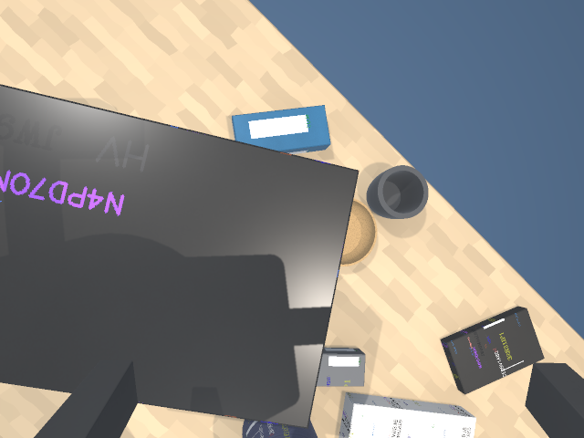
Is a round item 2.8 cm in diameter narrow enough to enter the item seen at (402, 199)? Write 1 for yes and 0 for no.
1
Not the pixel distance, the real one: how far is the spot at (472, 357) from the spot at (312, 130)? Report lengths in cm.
27.7 cm
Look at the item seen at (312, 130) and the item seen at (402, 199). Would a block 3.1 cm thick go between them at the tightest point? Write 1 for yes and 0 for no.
1
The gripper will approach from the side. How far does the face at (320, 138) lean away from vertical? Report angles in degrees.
90°
